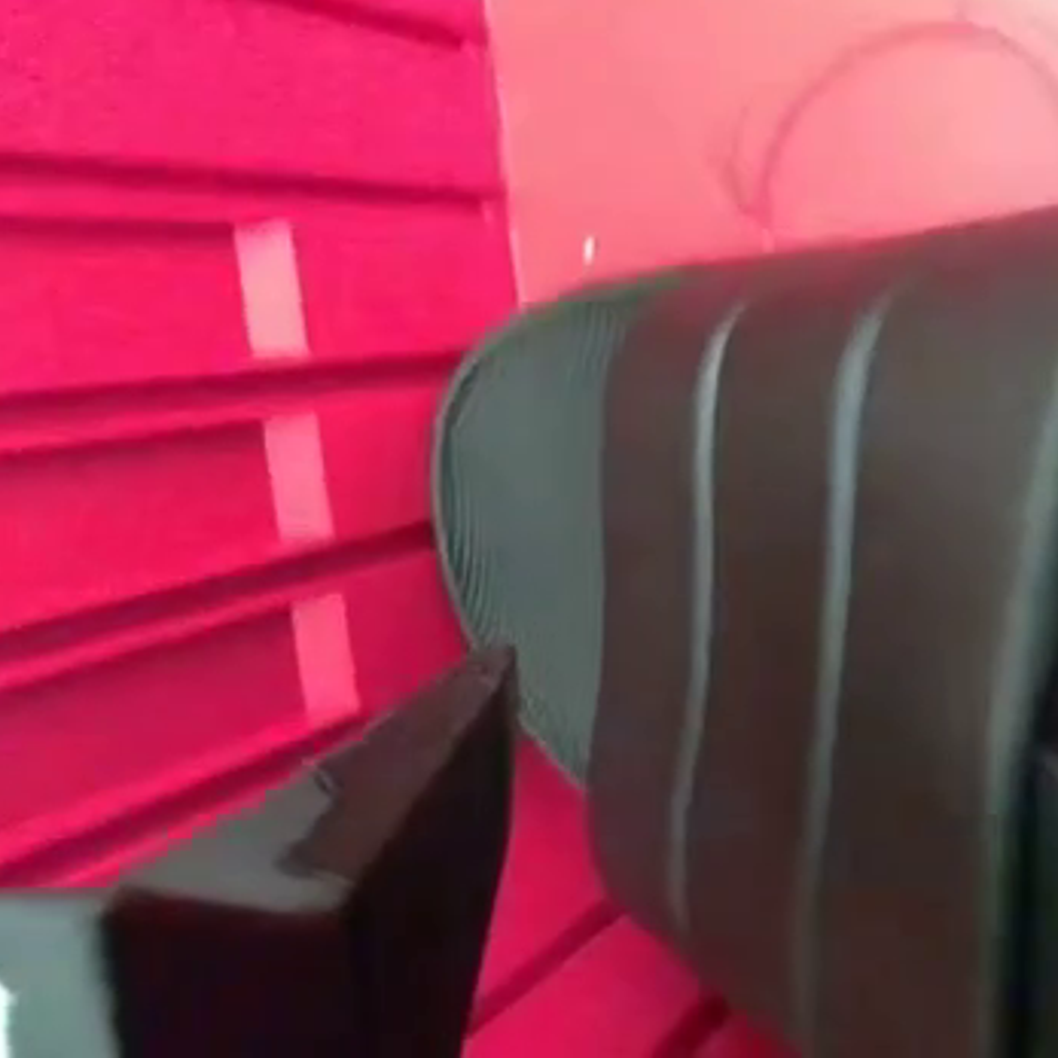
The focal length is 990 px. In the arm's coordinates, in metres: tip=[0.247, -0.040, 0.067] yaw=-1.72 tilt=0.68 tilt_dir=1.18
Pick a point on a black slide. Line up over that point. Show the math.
Black slide: pixel (855, 571)
Going straight down, the gripper lands at: (727, 677)
Error right in the picture ≈ 0.017 m
Error up in the picture ≈ 0.016 m
Picture right, in the arm's axes = (cos(yaw), sin(yaw)) = (cos(-1.72), sin(-1.72)) = (-0.149, -0.989)
Picture up, in the arm's axes = (-sin(yaw), cos(yaw)) = (0.989, -0.149)
Move = error right * picture right + error up * picture up = 0.017 * (-0.149, -0.989) + 0.016 * (0.989, -0.149) = (0.013, -0.019) m
Target = tip + move = (0.247, -0.040) + (0.013, -0.019) = (0.260, -0.059) m
Length of the move = sqrt(0.013^2 + (-0.019)^2) = 0.023 m
Lined up before moving (within 0.02 m)? 0.023 >= 0.02, so no
